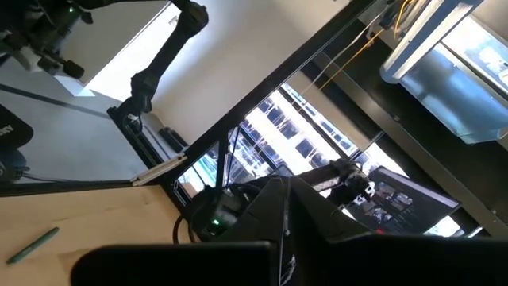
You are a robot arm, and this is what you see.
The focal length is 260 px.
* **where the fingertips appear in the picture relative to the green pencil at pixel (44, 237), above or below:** Above
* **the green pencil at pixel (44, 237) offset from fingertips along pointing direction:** 180 mm
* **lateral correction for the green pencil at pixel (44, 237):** Left
